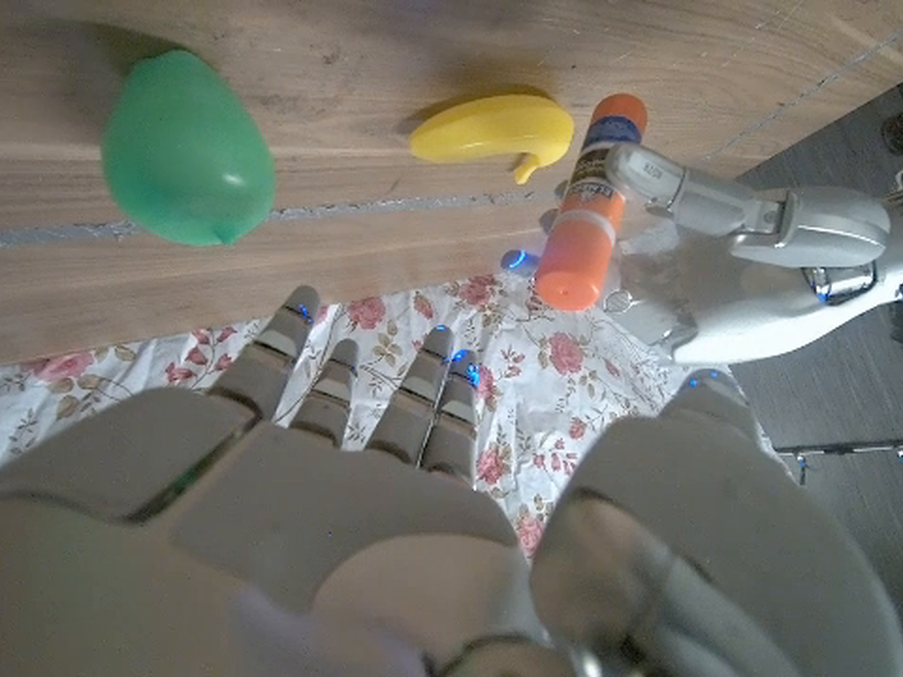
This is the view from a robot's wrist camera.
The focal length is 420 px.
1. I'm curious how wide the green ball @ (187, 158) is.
65 millimetres.
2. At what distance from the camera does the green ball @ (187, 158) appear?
174 millimetres.
